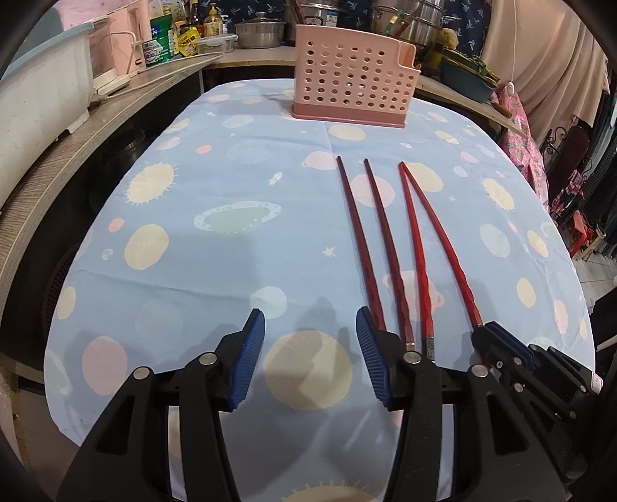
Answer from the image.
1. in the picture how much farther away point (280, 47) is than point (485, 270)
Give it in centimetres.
45.0 cm farther.
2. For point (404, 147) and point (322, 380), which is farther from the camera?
Point (404, 147), it's more distant.
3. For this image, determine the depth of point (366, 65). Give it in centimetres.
That's 24.3 cm.
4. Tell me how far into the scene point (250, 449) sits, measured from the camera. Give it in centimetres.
Close to 9.8 cm.
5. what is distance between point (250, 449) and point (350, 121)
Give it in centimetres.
It comes to 38.7 cm.
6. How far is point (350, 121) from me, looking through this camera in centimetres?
31.4 cm or so.
